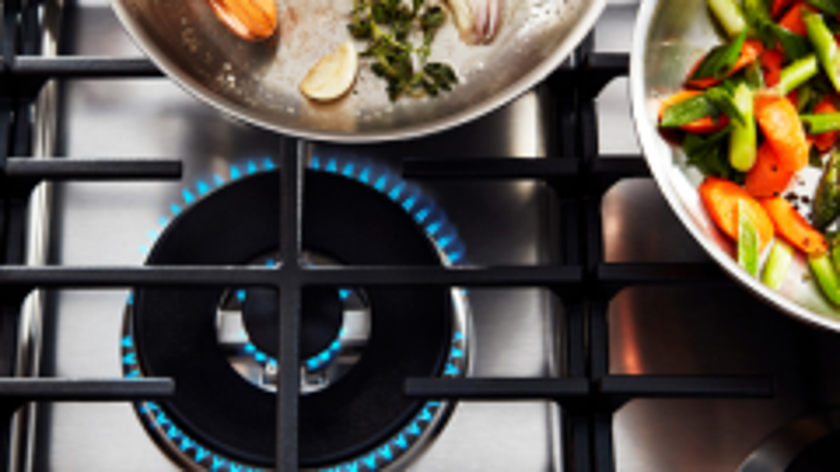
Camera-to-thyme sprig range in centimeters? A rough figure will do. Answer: approx. 76 centimeters
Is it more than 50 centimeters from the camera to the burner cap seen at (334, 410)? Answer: yep
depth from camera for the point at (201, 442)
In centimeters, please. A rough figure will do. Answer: approx. 73 centimeters
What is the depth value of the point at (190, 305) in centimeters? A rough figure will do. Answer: approx. 76 centimeters
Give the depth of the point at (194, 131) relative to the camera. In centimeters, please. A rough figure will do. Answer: approx. 82 centimeters
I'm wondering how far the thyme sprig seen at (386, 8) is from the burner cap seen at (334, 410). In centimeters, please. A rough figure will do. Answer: approx. 19 centimeters
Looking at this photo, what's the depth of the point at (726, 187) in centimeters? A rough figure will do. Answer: approx. 73 centimeters
